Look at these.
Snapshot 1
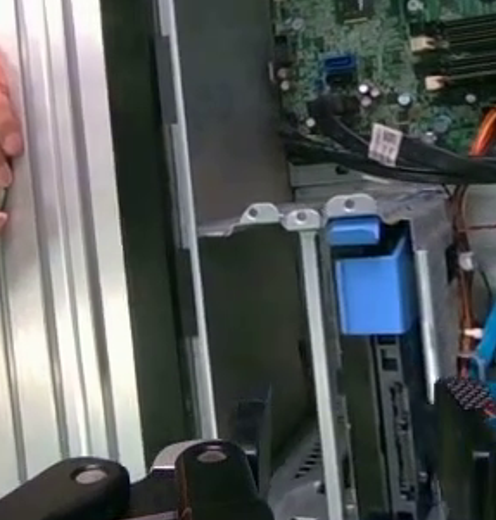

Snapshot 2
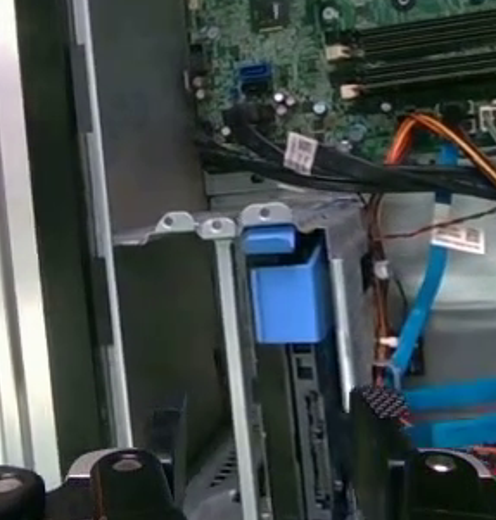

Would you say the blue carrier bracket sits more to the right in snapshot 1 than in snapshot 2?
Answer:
yes
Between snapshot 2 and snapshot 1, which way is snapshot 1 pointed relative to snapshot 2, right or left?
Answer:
left
